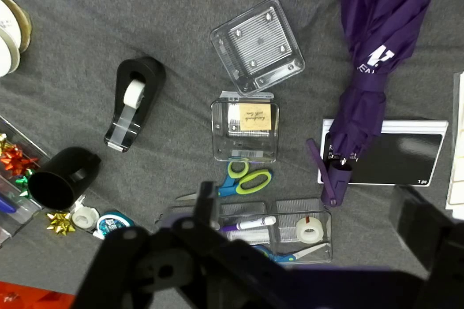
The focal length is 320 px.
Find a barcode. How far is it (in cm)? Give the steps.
Pixel: (244, 153)
Endpoints: (231, 153), (263, 154)
Span in the image = sqrt((263 - 231)**2 + (154 - 153)**2) = 32 px
Physical span ~ 5.0 cm
Distance from the camera = focal length * physical span / span in the image = 320 * 5.0 / 32 = 50.0 cm
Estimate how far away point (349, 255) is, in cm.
67.7
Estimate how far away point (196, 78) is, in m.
0.521
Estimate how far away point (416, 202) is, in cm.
14.1
